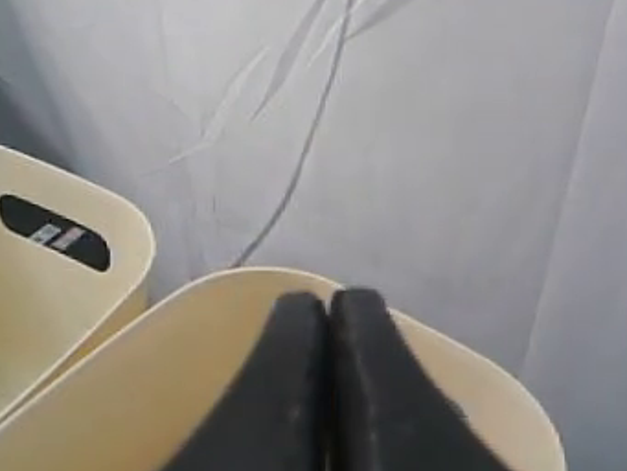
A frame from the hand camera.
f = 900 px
[request] Depth estimate for the surface at [21, 376], please. Tell me briefly.
[reply] Looks like 54.2 cm.
[request] Distance of the surface at [21, 376] relative to the surface at [228, 199]? Tell me briefly.
[reply] 18.7 cm or so.
[request] What's the as-the-crow-flies distance from the surface at [241, 378] to the surface at [370, 332]? Tell me briefly.
[reply] About 1.6 cm apart.
[request] how far away is the surface at [228, 199] from the camera in this shot
Tell me briefly.
[reply] Roughly 65.3 cm from the viewpoint.
[request] the depth at the surface at [326, 453]? Tell me briefly.
[reply] Approximately 10.0 cm.
[request] Tell me how far into the scene the surface at [370, 332] sits, measured from the camera. Tell me briefly.
[reply] About 10.4 cm from the camera.
[request] Is the surface at [241, 378] more distant from the camera than 6 cm?
[reply] yes
